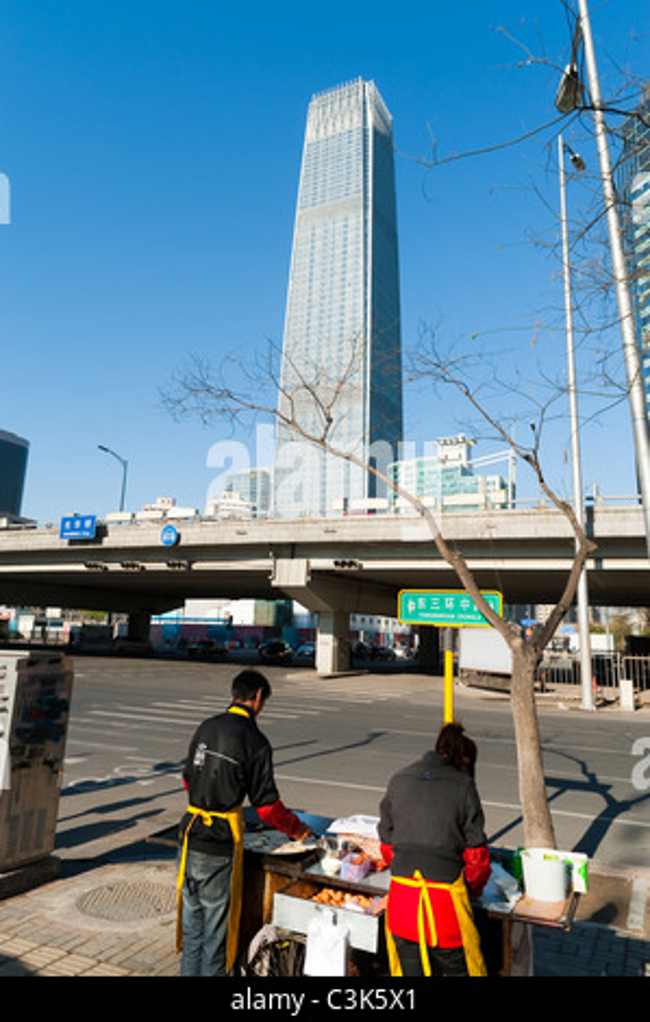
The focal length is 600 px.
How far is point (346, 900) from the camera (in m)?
3.406
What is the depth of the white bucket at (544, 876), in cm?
322.7
